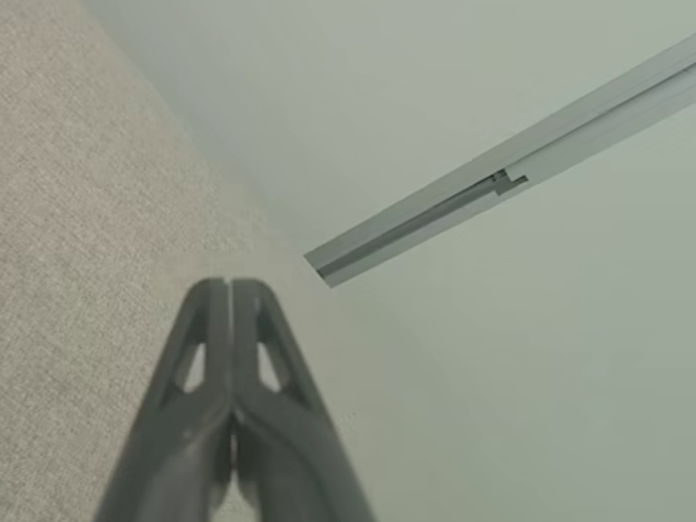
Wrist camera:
Point column 201, row 220 is at a depth of 0.381 m.
The distance between the lens and point column 94, row 345 is 0.246 m.
The distance from the camera to point column 254, row 231 comes out to 0.440 m.
From where the picture was taken, point column 188, row 461 is about 0.072 m away.
